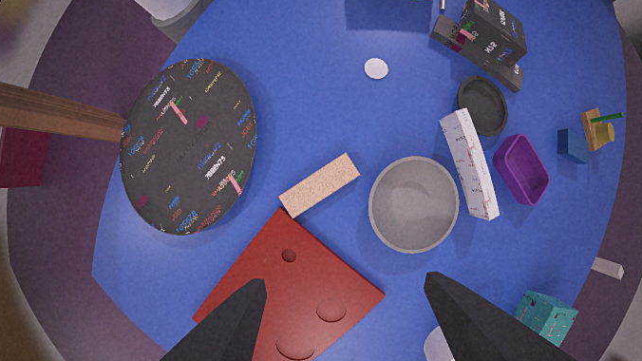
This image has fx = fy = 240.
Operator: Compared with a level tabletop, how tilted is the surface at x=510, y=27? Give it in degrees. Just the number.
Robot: 15
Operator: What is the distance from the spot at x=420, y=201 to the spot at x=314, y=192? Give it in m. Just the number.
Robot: 0.103
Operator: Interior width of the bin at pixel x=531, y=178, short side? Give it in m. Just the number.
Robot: 0.045
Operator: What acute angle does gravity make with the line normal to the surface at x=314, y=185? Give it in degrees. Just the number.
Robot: 0
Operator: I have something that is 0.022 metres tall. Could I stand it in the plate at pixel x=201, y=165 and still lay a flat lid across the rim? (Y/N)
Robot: N
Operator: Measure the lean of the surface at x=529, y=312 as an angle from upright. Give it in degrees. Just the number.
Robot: 0
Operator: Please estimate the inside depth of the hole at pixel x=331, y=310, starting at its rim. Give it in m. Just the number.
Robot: 0.003
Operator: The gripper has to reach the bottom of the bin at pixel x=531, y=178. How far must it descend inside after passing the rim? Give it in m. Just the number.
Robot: 0.020
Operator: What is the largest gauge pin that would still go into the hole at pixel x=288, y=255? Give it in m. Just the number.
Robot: 0.014
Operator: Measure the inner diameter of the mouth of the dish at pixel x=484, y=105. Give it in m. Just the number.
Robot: 0.060
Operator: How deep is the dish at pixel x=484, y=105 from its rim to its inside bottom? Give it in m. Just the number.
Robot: 0.009
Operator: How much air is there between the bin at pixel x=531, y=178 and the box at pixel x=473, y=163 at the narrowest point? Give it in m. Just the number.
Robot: 0.036
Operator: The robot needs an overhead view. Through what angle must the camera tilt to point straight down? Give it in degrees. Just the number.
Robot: 3
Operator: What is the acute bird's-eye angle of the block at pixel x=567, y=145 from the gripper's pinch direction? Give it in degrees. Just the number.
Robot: 11
